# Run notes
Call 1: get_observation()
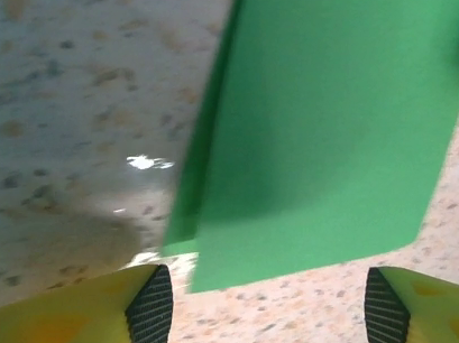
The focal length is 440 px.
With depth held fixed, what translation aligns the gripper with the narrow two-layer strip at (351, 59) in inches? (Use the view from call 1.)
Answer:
Right 0.8 inches / up 1.5 inches
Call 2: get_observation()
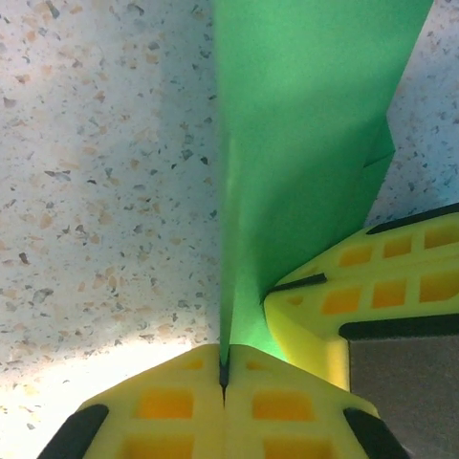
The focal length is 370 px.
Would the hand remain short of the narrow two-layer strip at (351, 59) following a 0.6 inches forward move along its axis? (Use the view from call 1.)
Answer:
Yes
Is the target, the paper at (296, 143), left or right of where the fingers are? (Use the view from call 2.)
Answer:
Right
